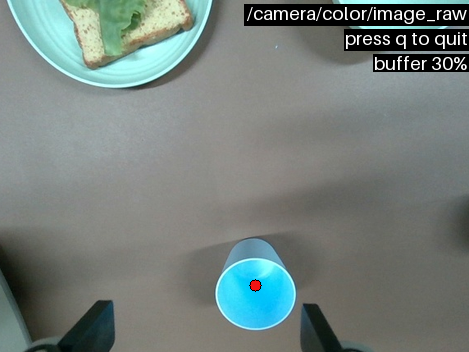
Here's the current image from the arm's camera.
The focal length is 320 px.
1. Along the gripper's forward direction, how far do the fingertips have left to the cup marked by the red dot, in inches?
8.3 inches
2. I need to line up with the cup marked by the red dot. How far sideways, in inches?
Right 1.7 inches
